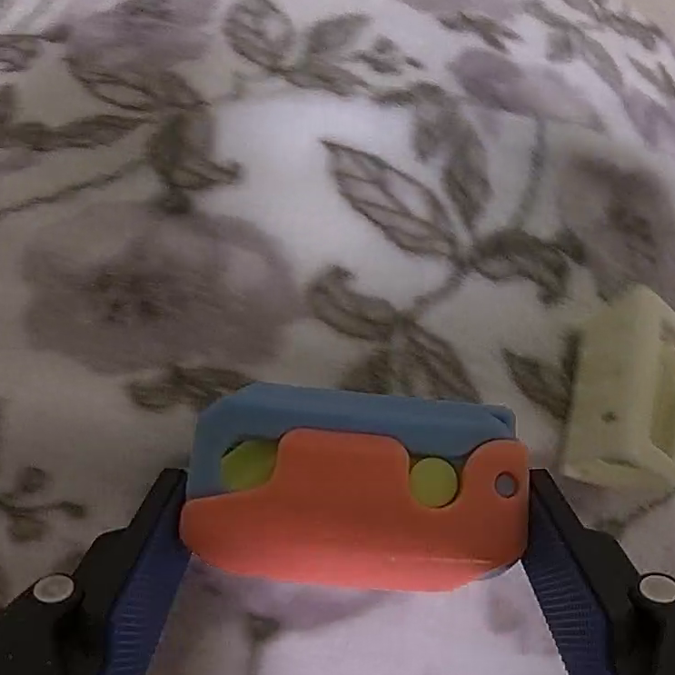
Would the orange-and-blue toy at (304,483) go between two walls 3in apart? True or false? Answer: true
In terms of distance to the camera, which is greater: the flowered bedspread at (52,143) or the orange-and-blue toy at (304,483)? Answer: flowered bedspread
